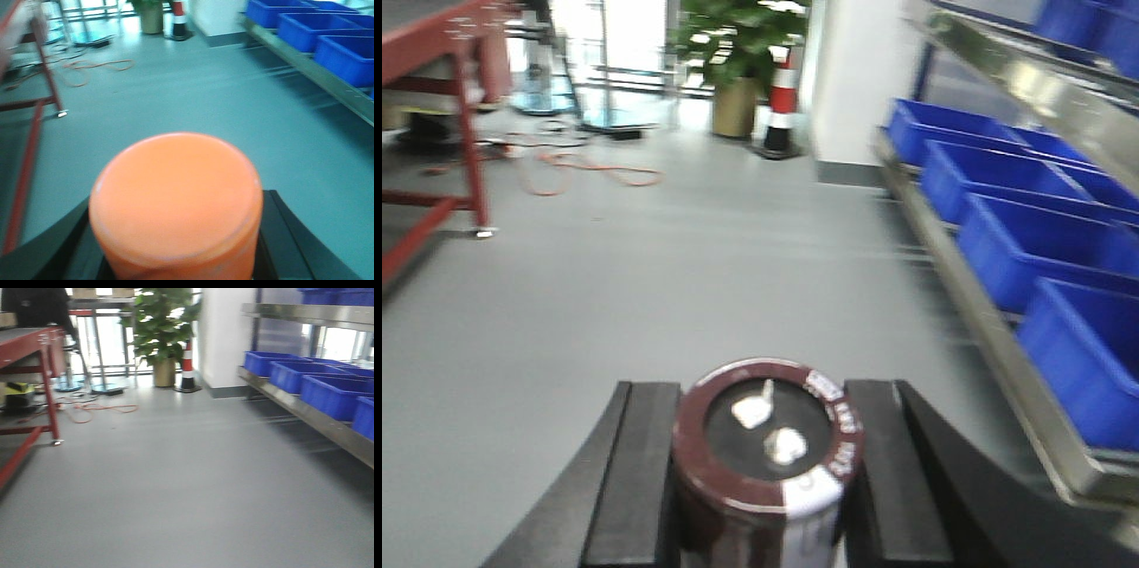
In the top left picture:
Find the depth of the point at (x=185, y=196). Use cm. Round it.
It's about 9 centimeters away.
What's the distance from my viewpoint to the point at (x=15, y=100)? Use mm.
Looks like 2007 millimeters.
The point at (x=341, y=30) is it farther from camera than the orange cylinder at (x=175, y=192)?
Yes.
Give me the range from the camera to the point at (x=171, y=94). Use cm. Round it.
I'd estimate 210 centimeters.
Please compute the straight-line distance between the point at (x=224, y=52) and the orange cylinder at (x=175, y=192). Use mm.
Looks like 2689 millimeters.
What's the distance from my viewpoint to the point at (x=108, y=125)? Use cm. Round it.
Somewhere near 182 centimeters.
